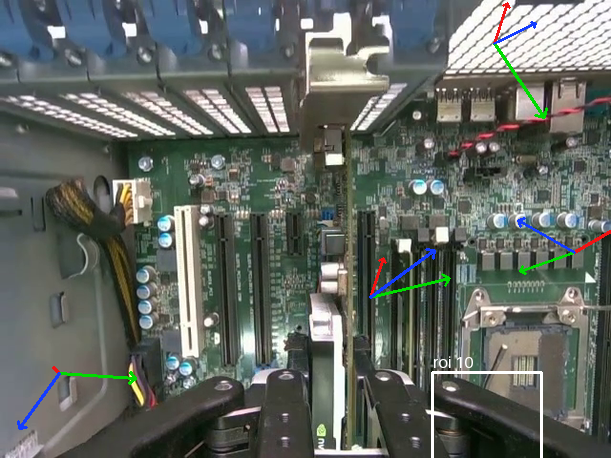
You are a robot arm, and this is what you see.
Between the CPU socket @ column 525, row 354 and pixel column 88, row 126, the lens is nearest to pixel column 88, row 126.
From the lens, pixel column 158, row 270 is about 22.0 centimetres away.
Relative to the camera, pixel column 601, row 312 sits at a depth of 22.1 centimetres.
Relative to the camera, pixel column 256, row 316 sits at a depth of 22.3 centimetres.
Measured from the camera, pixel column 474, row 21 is 12.2 centimetres away.
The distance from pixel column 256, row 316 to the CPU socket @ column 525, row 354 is 16.3 centimetres.
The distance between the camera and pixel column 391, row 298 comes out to 22.1 centimetres.
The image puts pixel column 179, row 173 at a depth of 21.7 centimetres.
